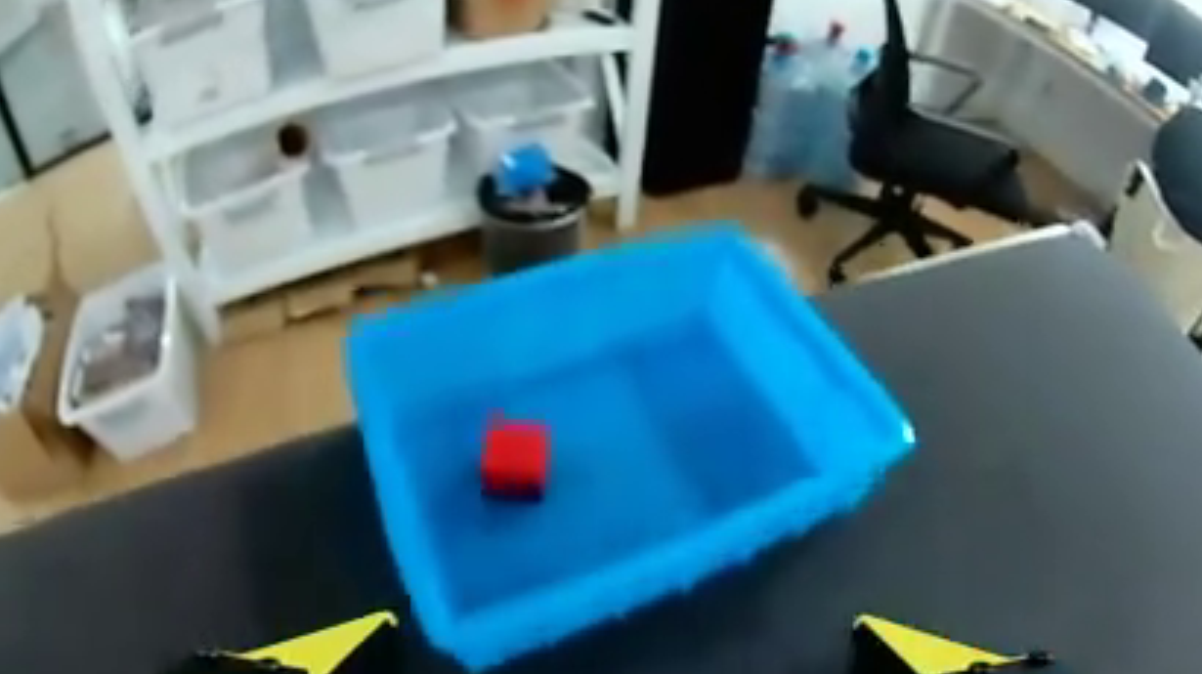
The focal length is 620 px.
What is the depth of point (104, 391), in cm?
100.4
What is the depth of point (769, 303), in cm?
33.3
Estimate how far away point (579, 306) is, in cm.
33.5
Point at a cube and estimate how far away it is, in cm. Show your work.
Pixel: (514, 455)
Edges: (514, 420), (514, 499)
Size in pixels = 499 − 420 = 79 px
Physical size ≈ 3.8 cm
Distance from the camera = focal length × physical size / size in pixels = 620 × 3.8 / 79 = 29.8 cm
